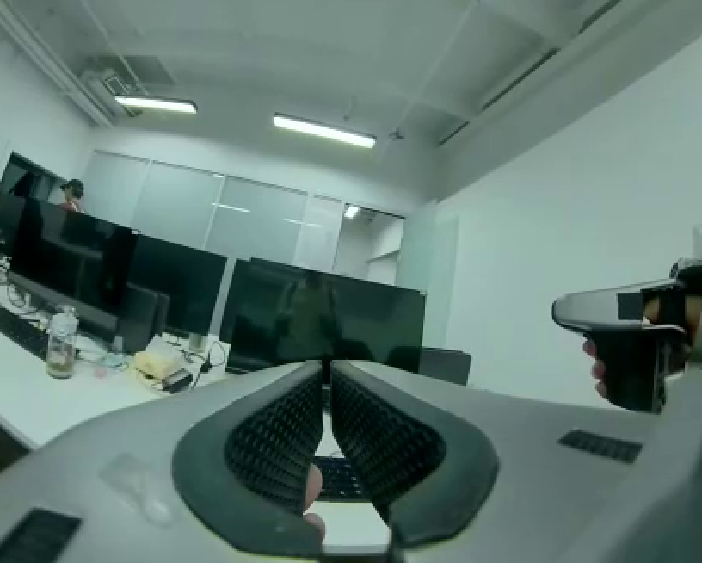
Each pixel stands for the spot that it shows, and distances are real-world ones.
The spot at pixel <329, 327> and the spot at pixel <277, 190> sit about 2.92 m from each other.
In the depth comparison of the spot at pixel <468, 314> and the spot at pixel <379, 345>, the closer one is the spot at pixel <379, 345>.
The straight-line distance between the spot at pixel <379, 345> and the spot at pixel <468, 314> is 1.82 m.
Of the spot at pixel <164, 68> and the spot at pixel <329, 327>, the lower depth value goes to the spot at pixel <329, 327>.
